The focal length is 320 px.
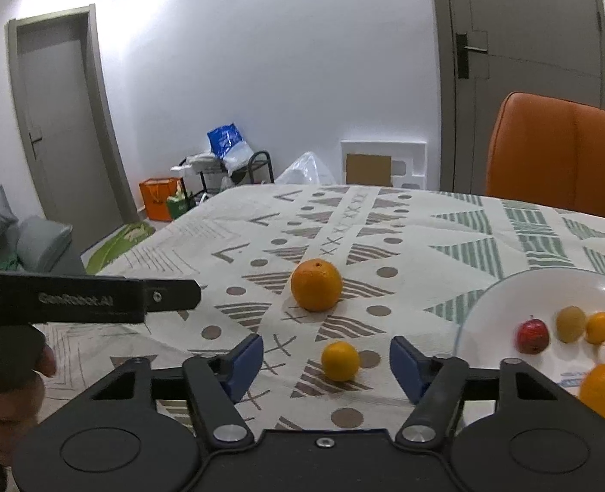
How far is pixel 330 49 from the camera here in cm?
145.2

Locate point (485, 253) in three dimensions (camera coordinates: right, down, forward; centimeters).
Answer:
(17.9, 0.6, 27.9)

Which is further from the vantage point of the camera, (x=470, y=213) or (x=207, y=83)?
(x=207, y=83)

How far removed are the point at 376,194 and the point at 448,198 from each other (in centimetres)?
10.3

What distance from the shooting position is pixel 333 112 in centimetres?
162.5

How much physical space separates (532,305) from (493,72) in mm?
1488

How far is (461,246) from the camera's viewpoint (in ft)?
0.969

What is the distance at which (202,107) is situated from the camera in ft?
6.396

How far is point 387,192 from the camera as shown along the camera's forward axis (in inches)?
17.70

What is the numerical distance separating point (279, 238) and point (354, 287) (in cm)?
12.6

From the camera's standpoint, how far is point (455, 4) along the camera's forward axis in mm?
1058

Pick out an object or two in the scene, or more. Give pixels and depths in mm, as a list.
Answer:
- small red apple (532, 335): 161 mm
- orange chair (569, 160): 497 mm
- white plate (488, 319): 173 mm
- large orange (316, 290): 243 mm

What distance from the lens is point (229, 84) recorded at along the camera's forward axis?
179.1cm

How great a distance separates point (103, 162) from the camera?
227.3 centimetres

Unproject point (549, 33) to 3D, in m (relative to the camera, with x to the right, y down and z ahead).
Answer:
(1.108, -1.021, 0.902)

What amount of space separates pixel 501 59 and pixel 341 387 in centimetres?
160.1

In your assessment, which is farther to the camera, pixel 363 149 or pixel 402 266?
pixel 363 149

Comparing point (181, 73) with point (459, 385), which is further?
point (181, 73)
